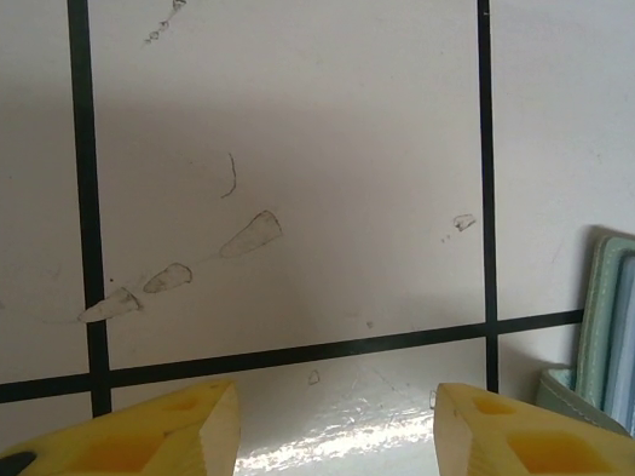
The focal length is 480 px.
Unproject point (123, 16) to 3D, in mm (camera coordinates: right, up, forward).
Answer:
(-42, 48, 102)

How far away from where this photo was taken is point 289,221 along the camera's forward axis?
115 mm

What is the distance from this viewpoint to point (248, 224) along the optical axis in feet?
0.367

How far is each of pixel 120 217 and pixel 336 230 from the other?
0.162 ft

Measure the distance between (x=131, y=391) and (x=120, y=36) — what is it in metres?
0.077

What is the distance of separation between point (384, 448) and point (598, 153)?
0.347ft

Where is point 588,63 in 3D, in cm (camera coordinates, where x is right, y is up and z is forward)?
(8.0, 5.2, 13.8)

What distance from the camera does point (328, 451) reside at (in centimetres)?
12.0

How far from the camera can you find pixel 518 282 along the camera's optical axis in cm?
13.4

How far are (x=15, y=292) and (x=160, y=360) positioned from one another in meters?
0.033

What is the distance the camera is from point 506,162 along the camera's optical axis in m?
0.131

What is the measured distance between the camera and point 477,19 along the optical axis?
127 mm

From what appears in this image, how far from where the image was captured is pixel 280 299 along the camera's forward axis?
11.5 centimetres

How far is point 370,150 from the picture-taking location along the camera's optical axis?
0.120m

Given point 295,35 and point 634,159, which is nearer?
point 295,35

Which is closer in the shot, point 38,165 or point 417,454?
point 38,165

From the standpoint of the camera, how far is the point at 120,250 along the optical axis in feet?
0.342

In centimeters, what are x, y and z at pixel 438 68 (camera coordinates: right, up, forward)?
(3.2, 4.5, 12.4)

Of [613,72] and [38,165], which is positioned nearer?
[38,165]

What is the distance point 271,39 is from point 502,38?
2.56 inches

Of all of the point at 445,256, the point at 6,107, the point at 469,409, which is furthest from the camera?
the point at 445,256

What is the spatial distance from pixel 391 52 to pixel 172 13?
0.174 ft

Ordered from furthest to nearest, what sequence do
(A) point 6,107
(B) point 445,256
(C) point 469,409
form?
1. (B) point 445,256
2. (A) point 6,107
3. (C) point 469,409
